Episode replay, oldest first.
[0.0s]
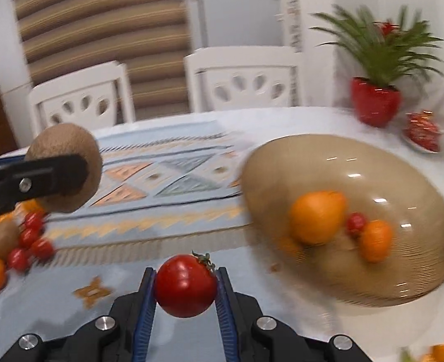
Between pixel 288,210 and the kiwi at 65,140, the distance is 26.5 cm.
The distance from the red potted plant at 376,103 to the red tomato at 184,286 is 66.2 cm.
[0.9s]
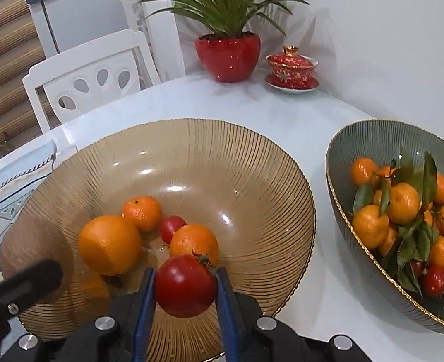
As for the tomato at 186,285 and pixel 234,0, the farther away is pixel 234,0.
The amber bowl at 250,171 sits 26.3 cm from the camera.
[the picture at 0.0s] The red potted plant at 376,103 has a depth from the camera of 55.1 cm.
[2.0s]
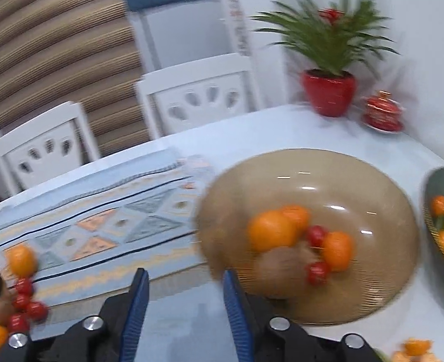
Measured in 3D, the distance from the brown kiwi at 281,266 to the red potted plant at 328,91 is 51.2 cm.
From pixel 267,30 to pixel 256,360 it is 72.4 cm.
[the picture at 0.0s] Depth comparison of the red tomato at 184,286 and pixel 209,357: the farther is pixel 209,357.
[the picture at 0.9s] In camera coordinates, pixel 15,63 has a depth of 115.5 cm.
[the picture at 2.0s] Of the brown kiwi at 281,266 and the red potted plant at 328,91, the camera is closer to the brown kiwi.
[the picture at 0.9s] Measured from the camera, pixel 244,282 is 19.5 cm away.
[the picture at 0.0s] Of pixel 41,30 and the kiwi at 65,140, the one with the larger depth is pixel 41,30.
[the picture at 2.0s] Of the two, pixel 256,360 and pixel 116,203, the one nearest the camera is pixel 256,360.
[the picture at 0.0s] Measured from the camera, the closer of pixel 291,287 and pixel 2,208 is pixel 2,208.
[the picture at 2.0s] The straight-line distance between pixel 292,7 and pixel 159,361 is 84.0 cm.
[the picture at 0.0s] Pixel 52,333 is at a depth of 17.0 cm.
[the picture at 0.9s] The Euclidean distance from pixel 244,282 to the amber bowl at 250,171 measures 11.4 cm.
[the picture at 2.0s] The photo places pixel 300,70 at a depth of 71.5 cm.
